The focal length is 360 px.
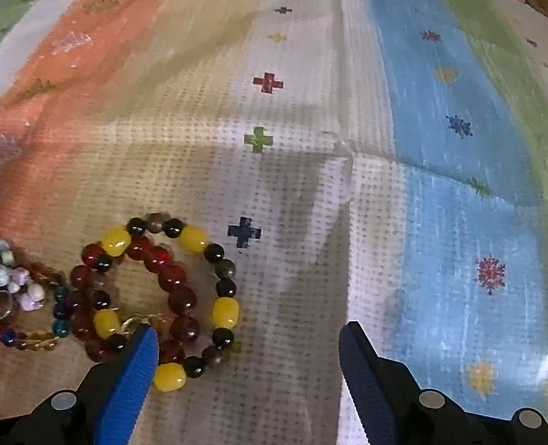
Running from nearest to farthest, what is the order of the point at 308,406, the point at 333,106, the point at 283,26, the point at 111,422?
1. the point at 111,422
2. the point at 308,406
3. the point at 333,106
4. the point at 283,26

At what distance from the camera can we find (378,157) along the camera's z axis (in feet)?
0.65

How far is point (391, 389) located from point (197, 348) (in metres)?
0.10

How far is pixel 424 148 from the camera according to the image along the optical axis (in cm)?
21.3

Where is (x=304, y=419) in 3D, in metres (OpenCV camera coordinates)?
(0.014, 0.083, 0.134)

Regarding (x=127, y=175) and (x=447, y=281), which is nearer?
(x=447, y=281)

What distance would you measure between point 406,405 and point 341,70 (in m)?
0.23

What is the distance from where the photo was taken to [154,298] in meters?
0.16

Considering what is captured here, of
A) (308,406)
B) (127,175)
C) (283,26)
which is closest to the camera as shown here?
(308,406)

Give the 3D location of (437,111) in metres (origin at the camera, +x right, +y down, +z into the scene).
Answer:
(0.120, -0.083, 0.234)

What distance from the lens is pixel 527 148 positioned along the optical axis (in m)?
0.23

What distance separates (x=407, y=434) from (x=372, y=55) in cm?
26.9

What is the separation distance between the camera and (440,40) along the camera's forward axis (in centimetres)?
28.9

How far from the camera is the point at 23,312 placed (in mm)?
153

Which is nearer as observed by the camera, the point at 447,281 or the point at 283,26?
the point at 447,281

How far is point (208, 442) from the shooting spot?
13.0 cm

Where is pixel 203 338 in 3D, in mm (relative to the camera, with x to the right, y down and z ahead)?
(-31, 52, 152)

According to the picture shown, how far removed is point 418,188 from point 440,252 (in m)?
0.04

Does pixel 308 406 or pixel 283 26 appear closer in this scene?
pixel 308 406

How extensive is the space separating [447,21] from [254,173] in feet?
1.02

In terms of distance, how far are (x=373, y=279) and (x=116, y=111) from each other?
19.1 cm

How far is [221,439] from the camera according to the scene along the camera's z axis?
0.428 ft

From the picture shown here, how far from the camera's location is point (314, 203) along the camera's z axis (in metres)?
0.18
